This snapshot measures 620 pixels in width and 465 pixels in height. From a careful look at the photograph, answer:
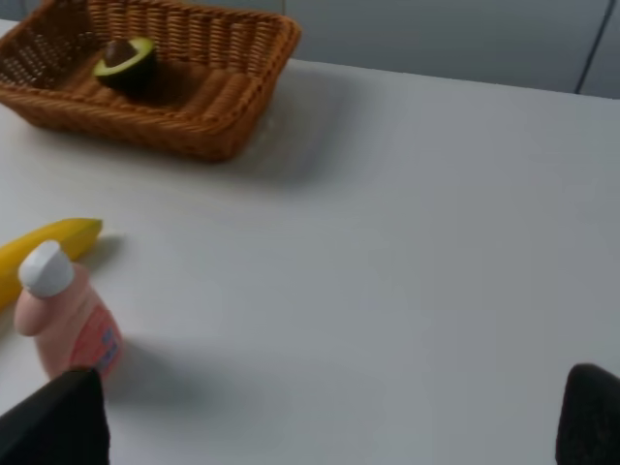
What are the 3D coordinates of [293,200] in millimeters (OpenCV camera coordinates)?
(-17, -31, 519)

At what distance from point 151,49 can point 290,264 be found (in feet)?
0.972

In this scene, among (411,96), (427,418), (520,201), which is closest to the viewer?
(427,418)

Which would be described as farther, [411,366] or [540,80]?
[540,80]

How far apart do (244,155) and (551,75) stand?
1.260 feet

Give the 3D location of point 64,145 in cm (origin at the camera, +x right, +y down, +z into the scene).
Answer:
(-23.6, -8.5, 56.7)

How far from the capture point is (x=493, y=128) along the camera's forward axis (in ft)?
1.938

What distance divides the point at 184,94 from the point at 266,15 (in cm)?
11.7

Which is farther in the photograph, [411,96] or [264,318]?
[411,96]

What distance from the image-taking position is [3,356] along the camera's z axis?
41.9cm

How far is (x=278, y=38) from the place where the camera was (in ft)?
1.949

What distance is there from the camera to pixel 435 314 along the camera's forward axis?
439 millimetres

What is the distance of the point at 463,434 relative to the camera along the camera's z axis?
0.379m

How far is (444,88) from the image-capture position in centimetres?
64.1

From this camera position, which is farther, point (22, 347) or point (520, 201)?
point (520, 201)

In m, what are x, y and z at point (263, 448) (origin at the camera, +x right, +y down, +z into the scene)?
(-0.031, 0.134, 0.374)

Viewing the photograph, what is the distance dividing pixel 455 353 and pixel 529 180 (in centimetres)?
20.3

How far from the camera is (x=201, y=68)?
0.648 m

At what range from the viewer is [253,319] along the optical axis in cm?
43.4

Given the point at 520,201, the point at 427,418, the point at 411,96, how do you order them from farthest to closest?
1. the point at 411,96
2. the point at 520,201
3. the point at 427,418

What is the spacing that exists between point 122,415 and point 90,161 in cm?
26.2

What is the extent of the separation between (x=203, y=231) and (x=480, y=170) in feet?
0.847

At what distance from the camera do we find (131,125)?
1.685 feet
